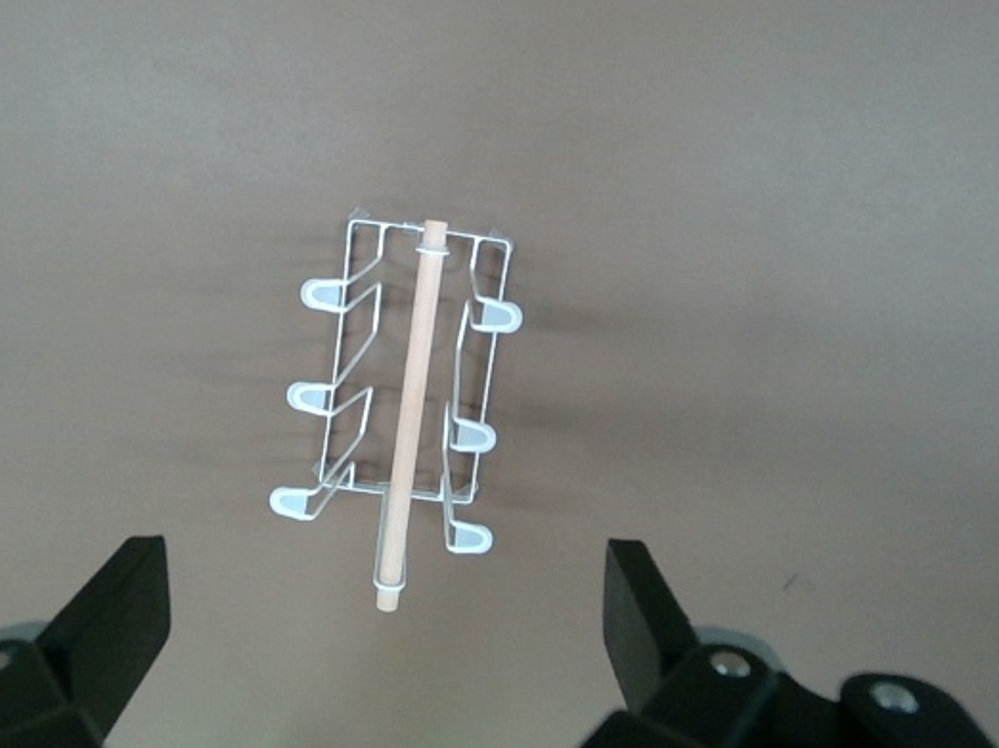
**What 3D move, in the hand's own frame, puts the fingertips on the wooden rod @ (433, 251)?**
1.0 centimetres to the right, 6.8 centimetres up and 28.0 centimetres forward.

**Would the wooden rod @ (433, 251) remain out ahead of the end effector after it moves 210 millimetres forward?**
Yes.

